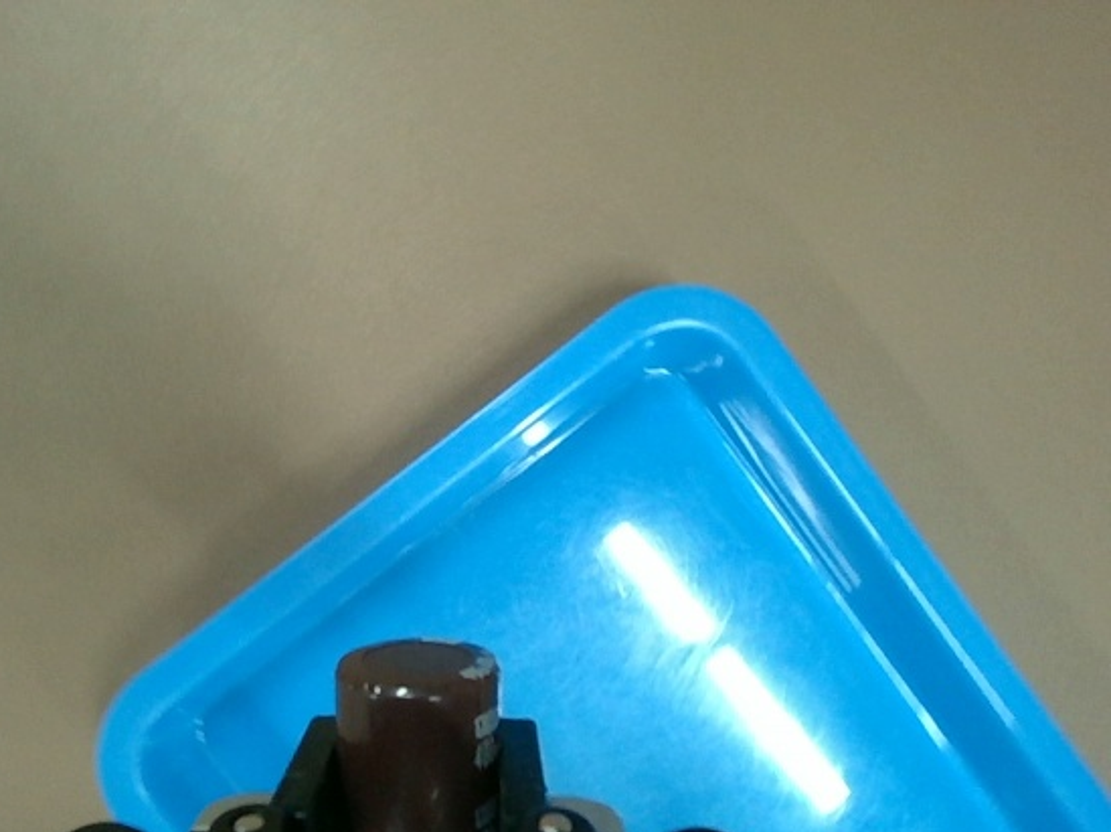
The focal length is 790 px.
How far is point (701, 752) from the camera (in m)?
0.284
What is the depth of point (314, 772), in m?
0.137
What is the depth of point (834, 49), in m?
0.274
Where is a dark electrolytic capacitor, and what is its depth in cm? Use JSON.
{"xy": [415, 699], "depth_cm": 12.9}
